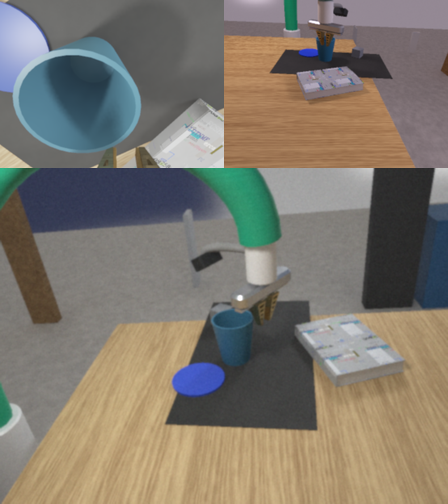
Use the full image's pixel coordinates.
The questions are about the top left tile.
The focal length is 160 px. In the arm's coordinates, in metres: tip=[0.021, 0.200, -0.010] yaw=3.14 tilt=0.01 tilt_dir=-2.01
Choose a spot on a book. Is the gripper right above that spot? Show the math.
Book: at (196, 151)
Going straight down, the gripper lands at: (120, 97)
Offset right in the picture ~ 0.095 m
Offset up in the picture ~ -0.066 m
Picture right, in the arm's axes = (cos(yaw), sin(yaw)) = (cos(3.14), sin(3.14)) = (-1.000, 0.002)
Picture up, in the arm's axes = (-sin(yaw), cos(yaw)) = (-0.002, -1.000)
Move = offset right * picture right + offset up * picture up = 0.095 * (-1.000, 0.002) + (-0.066) * (-0.002, -1.000) = (-0.095, 0.066) m
New position = tip + move = (0.021, 0.200) + (-0.095, 0.066) = (-0.074, 0.266) m
Distance to move = sqrt((-0.095)**2 + 0.066**2) = 0.116 m
Lined up (within 0.02 m)? 0.116 >= 0.02, so no
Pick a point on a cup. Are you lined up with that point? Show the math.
Cup: at (77, 97)
Going straight down, the gripper lands at: (120, 97)
Offset right in the picture ~ -0.042 m
Offset up in the picture ~ 0.022 m
Picture right, in the arm's axes = (cos(yaw), sin(yaw)) = (cos(3.14), sin(3.14)) = (-1.000, 0.002)
Picture up, in the arm's axes = (-sin(yaw), cos(yaw)) = (-0.002, -1.000)
Move = offset right * picture right + offset up * picture up = -0.042 * (-1.000, 0.002) + 0.022 * (-0.002, -1.000) = (0.042, -0.022) m
New position = tip + move = (0.021, 0.200) + (0.042, -0.022) = (0.063, 0.178) m
Distance to move = sqrt(0.042**2 + (-0.022)**2) = 0.047 m
Lined up (within 0.02 m)? 0.047 >= 0.02, so no
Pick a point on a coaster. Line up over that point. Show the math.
Coaster: at (3, 43)
Going straight down, the gripper lands at: (120, 97)
Offset right in the picture ~ -0.114 m
Offset up in the picture ~ 0.066 m
Picture right, in the arm's axes = (cos(yaw), sin(yaw)) = (cos(3.14), sin(3.14)) = (-1.000, 0.002)
Picture up, in the arm's axes = (-sin(yaw), cos(yaw)) = (-0.002, -1.000)
Move = offset right * picture right + offset up * picture up = -0.114 * (-1.000, 0.002) + 0.066 * (-0.002, -1.000) = (0.114, -0.066) m
New position = tip + move = (0.021, 0.200) + (0.114, -0.066) = (0.135, 0.134) m
Distance to move = sqrt(0.114**2 + (-0.066)**2) = 0.132 m
Lined up already (within 0.02 m)? 0.132 >= 0.02, so no
